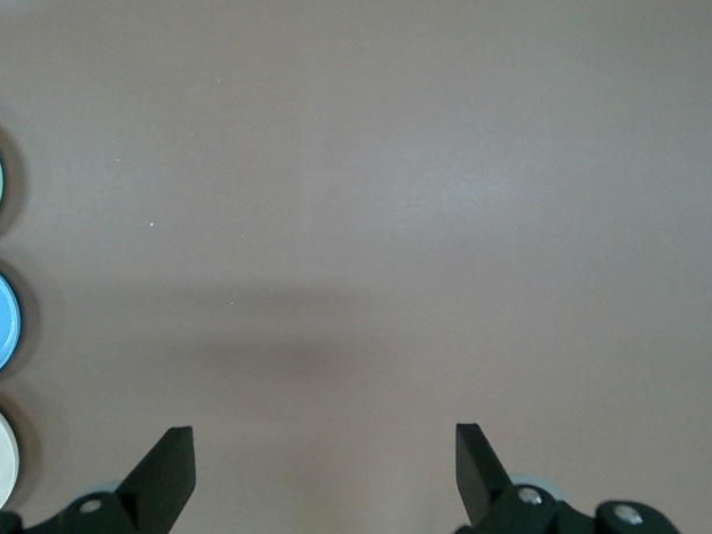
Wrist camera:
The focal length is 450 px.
From this vantage point, how far off is the spot at pixel (154, 15)? Roughly is fine.
Answer: 60 cm
How far off is the spot at pixel (327, 439) from the spot at pixel (154, 15)? Roughly is fine.
Answer: 64 cm
please estimate depth for the spot at pixel (462, 269)
Roughly is fine.
Answer: 61 cm
How far from the camera would you say the spot at pixel (625, 444) is? Roughly is fine.
Answer: 62 cm
How far is the spot at pixel (327, 439) from me, looking through this camera? Roughly is fine.
Answer: 64 cm
